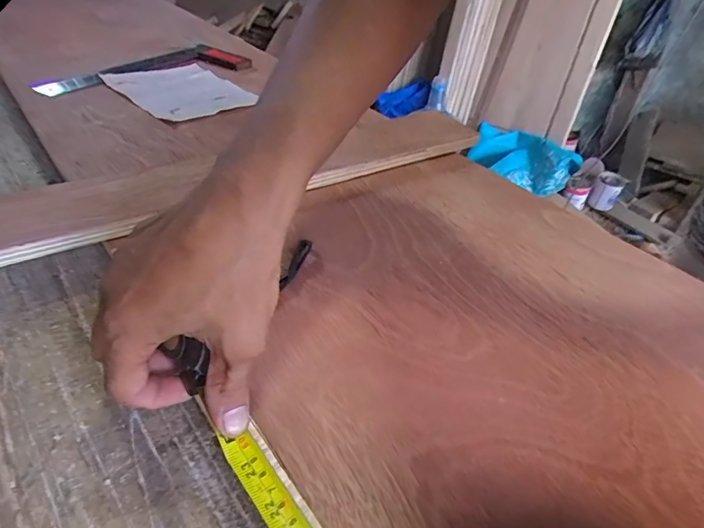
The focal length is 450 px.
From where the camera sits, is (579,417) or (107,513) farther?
(579,417)

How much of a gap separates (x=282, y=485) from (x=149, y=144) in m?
0.437

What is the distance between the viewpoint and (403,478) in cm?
24.9

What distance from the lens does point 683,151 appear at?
6.444ft

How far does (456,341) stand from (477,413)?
0.191 ft

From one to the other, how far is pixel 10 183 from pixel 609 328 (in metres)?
0.655

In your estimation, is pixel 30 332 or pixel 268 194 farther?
pixel 30 332

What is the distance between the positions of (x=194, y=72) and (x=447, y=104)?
4.661 feet

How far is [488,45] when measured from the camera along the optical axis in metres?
1.926

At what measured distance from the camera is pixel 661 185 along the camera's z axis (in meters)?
1.992

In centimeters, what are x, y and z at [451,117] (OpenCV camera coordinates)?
(42.9, -63.0, 193.1)

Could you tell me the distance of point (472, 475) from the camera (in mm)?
254

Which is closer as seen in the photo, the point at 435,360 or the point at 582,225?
the point at 435,360

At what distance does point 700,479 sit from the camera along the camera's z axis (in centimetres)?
26.2

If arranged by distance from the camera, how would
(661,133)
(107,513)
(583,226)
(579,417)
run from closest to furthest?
(107,513), (579,417), (583,226), (661,133)

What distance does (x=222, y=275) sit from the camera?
0.218 meters

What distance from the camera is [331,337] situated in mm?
324

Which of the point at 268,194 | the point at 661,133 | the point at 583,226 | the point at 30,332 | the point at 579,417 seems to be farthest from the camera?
the point at 661,133

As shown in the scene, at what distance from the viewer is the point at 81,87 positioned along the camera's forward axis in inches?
25.24

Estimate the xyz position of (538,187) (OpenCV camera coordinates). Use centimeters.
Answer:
(78.8, -32.0, 188.6)

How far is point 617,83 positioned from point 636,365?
2.207m

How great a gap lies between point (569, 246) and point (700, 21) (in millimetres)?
1921

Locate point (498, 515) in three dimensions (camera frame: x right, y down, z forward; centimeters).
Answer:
(7.9, 13.5, 23.9)
